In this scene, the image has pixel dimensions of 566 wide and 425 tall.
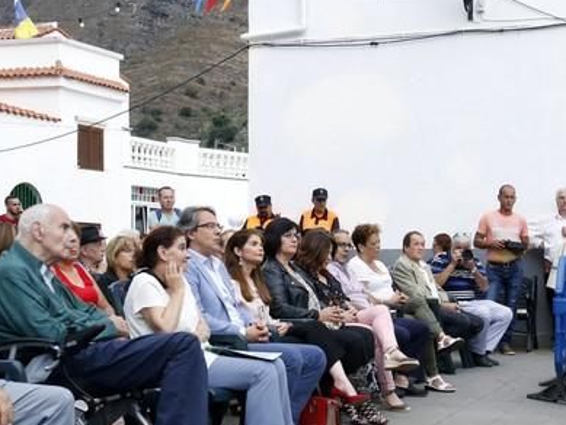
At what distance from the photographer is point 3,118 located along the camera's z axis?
2215 cm

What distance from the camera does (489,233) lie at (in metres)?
12.0

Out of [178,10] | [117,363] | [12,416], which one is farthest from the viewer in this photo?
[178,10]

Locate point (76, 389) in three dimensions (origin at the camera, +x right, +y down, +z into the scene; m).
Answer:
(-0.90, 0.77, 4.95)

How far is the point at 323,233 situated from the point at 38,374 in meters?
3.44

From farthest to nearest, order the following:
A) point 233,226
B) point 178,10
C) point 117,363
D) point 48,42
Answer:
point 178,10
point 48,42
point 233,226
point 117,363

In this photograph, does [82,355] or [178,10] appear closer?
[82,355]

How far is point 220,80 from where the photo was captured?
61180 mm

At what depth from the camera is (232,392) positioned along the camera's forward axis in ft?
18.6

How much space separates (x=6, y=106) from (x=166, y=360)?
18.6 meters

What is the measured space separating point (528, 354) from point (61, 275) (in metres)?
7.28

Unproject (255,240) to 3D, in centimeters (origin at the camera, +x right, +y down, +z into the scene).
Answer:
(-17, 18, 702)

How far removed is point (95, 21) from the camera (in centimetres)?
6911

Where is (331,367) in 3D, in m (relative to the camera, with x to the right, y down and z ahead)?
(0.30, 0.97, 7.03)

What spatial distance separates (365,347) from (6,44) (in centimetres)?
2008

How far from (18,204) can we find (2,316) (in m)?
8.31

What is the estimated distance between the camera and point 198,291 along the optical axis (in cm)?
634

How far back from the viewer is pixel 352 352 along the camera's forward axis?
7285 millimetres

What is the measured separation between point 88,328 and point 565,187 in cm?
870

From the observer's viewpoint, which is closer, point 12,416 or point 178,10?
point 12,416

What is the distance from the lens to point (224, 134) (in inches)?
2092

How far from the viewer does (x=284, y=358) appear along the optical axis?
6204 mm
